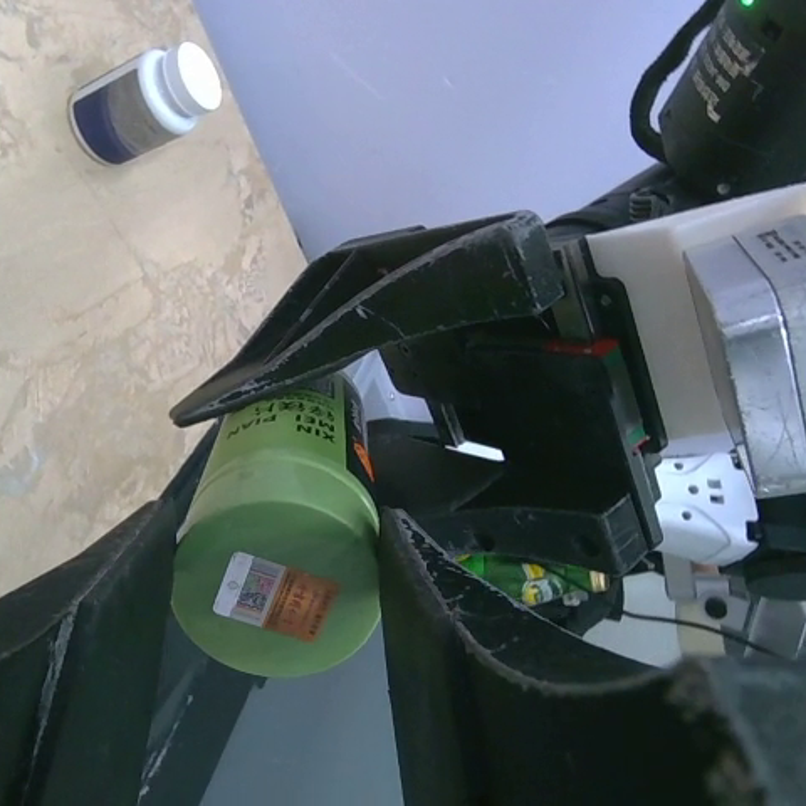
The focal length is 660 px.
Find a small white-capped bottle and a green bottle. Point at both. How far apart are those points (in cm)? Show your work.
Small white-capped bottle: pixel (153, 99), depth ≈ 37.8 cm
Green bottle: pixel (276, 575), depth ≈ 14.3 cm
Gap across the image ≈ 23.1 cm
Depth gap = 37.8 − 14.3 = 23.5 cm
Total distance = √(gap across the image² + depth gap²) = √(23.1² + 23.5²) = 33.0 cm
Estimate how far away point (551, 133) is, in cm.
56.2
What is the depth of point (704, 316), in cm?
12.5
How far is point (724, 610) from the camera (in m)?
0.715
